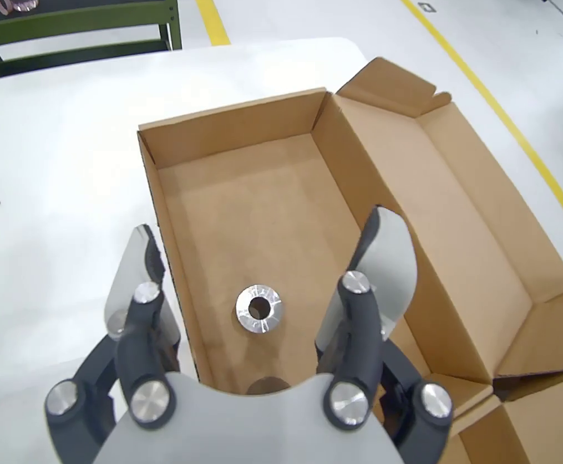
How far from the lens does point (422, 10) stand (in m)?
1.739

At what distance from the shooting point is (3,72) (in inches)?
32.03

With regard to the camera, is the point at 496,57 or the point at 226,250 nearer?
the point at 226,250

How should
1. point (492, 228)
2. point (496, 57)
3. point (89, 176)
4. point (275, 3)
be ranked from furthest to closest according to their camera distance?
point (496, 57), point (275, 3), point (492, 228), point (89, 176)

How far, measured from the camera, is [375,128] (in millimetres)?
306

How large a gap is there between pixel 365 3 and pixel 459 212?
1997 millimetres

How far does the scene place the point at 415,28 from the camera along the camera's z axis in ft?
5.342

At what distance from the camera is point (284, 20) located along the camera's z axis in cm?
143.6

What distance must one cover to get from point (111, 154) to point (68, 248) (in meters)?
0.119

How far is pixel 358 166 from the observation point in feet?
0.939

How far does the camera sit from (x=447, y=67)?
1.527 m

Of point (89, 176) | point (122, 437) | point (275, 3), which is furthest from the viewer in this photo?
point (275, 3)

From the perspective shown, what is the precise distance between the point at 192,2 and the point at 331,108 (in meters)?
1.699

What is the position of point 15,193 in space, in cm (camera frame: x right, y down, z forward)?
(-29.8, -4.2, 26.3)

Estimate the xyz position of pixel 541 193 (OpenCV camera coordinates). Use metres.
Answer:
(1.266, -0.183, 1.298)

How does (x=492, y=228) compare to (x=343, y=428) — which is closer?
(x=343, y=428)

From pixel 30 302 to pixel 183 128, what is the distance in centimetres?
22.5

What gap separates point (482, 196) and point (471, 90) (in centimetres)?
156.9

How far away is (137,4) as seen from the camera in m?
0.605

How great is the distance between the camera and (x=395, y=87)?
1.076 ft

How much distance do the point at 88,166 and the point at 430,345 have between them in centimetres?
41.1

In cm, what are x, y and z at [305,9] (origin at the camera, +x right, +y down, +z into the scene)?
(14.6, -134.3, 151.1)

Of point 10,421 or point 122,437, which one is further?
point 10,421
